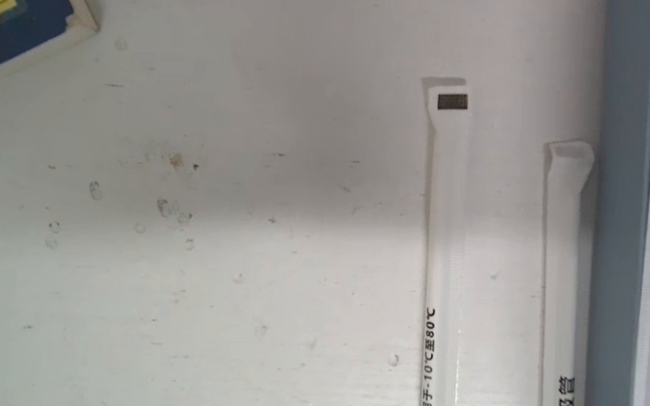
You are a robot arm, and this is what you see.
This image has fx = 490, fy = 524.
Q1. Measure the straight-line distance from the spot at (381, 68) to the spot at (151, 295). Give it in inches.
A1. Best guess: 4.1 in.

Q2. Tell me the distance between the camera and the spot at (42, 30). Give it in inches.
A2. I'd estimate 6.4 in.

Q3. What depth would a depth sensor at the camera report for the spot at (427, 294) in inches?
A3. About 6.7 in from the camera.

